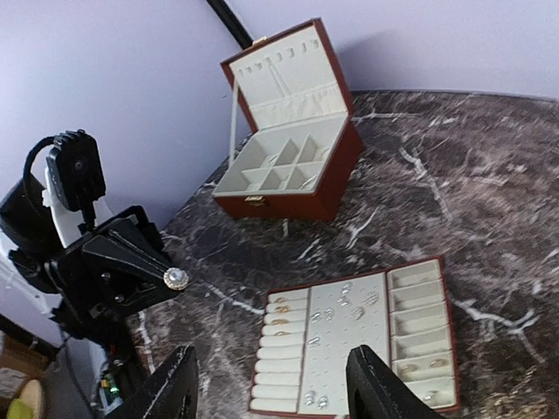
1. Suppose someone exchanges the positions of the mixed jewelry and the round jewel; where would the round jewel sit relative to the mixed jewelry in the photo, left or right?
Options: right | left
right
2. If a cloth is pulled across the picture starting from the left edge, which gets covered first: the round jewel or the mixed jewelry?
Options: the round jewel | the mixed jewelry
the round jewel
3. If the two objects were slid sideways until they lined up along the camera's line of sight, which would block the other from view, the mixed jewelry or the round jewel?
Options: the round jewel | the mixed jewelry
the round jewel
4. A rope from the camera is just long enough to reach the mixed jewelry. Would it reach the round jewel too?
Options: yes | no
yes
